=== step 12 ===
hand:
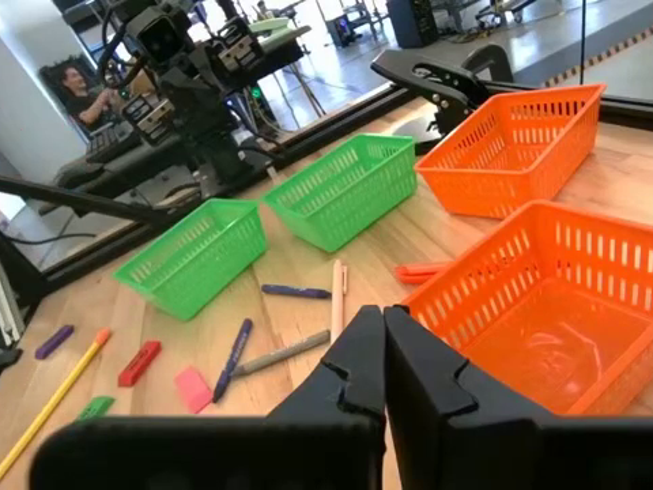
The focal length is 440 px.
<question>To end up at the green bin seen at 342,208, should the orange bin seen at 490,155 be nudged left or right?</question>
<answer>left</answer>
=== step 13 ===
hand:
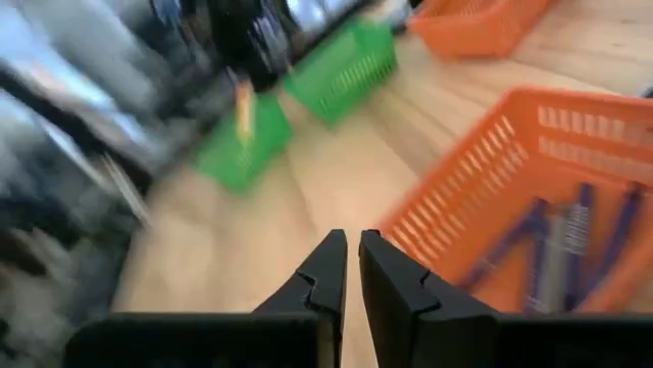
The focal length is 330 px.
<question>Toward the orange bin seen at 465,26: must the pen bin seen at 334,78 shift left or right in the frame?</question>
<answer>right</answer>
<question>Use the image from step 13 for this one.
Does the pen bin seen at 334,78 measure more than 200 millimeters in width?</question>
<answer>no</answer>
